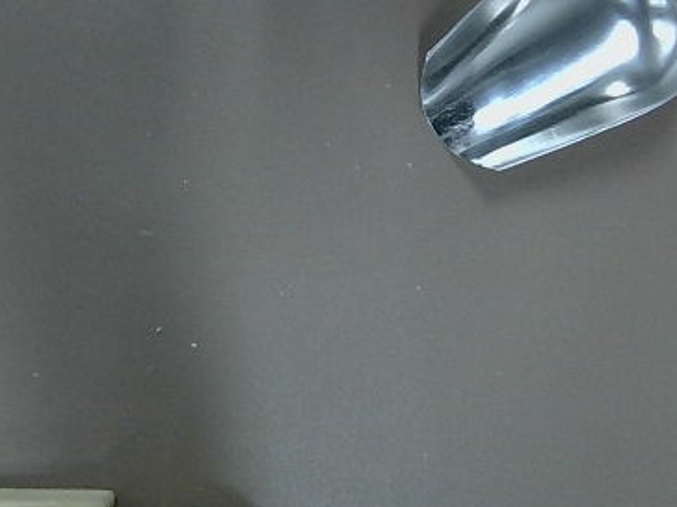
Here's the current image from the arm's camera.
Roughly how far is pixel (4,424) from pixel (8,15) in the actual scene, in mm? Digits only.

205

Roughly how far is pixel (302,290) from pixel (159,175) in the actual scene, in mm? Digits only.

93

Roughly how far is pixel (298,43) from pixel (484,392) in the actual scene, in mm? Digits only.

204

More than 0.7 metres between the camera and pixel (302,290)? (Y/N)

N

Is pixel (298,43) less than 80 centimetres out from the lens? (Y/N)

Y

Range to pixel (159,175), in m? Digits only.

0.436

